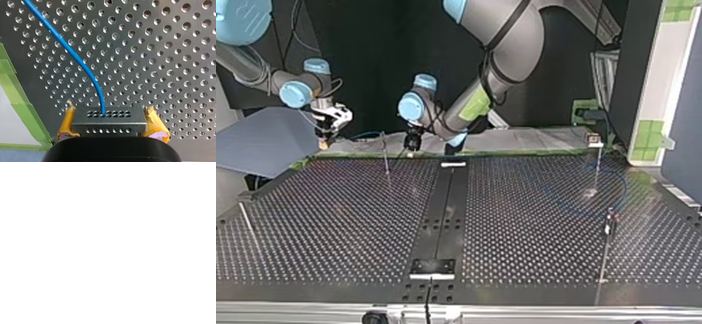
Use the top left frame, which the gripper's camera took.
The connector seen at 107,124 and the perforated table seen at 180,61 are 169 millimeters apart.
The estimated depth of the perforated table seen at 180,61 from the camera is 252 millimeters.
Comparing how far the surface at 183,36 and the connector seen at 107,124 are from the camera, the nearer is the connector seen at 107,124.
